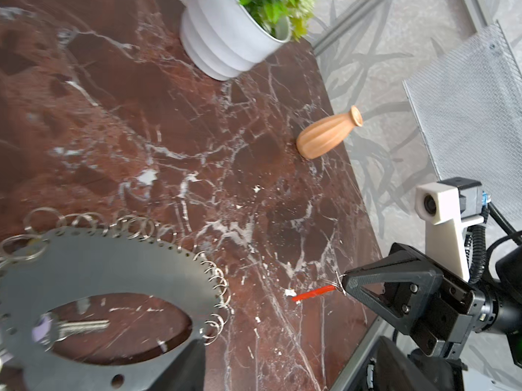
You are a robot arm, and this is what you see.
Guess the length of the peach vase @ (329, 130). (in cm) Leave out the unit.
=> 13.1
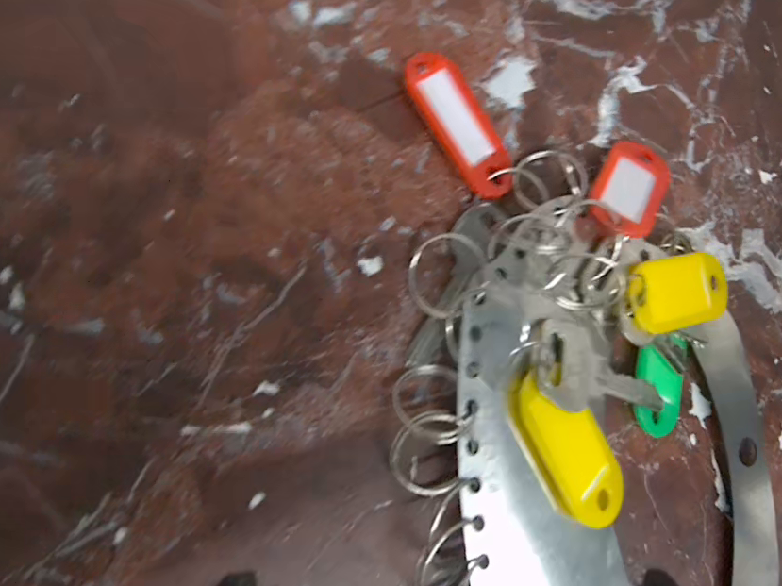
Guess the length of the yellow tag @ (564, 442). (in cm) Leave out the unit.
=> 4.9
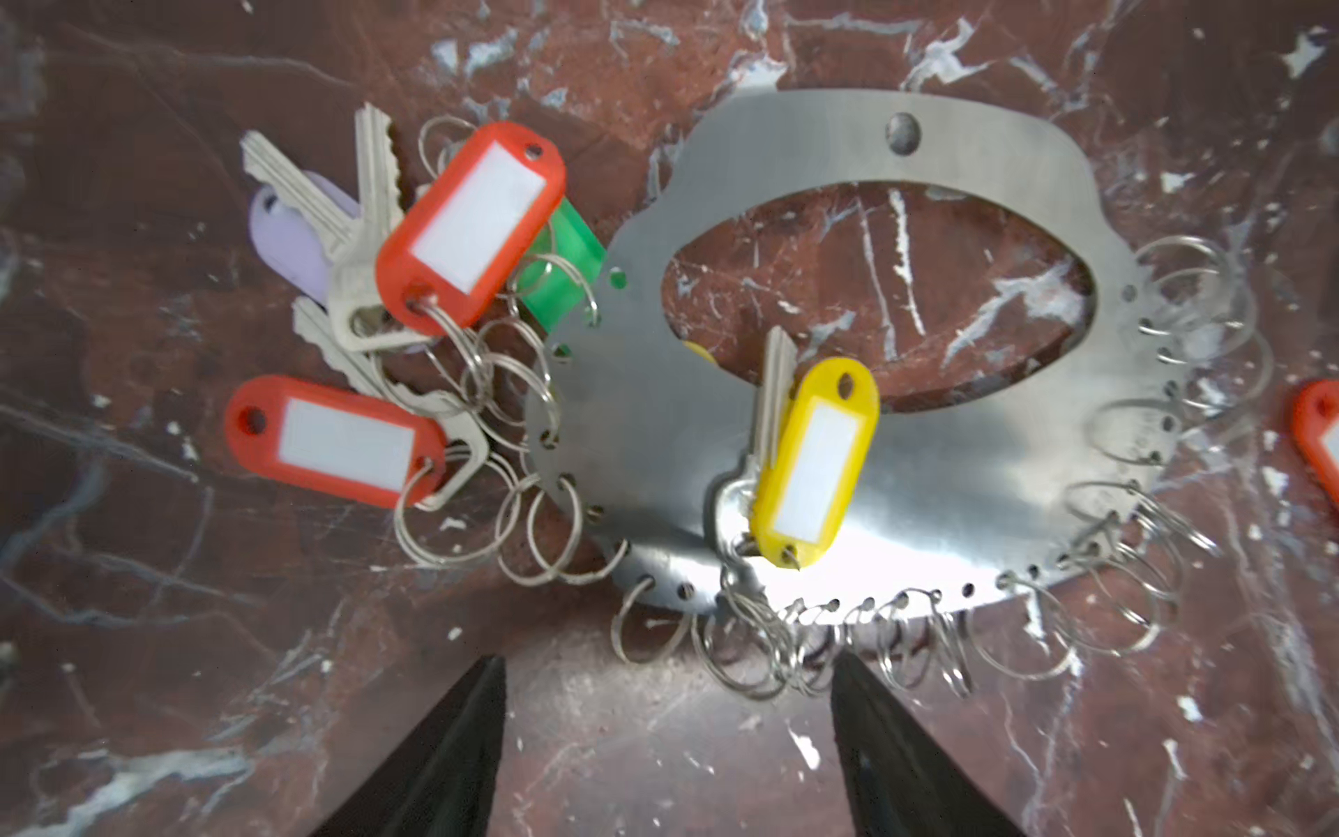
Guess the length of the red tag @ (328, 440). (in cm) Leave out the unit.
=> 4.9
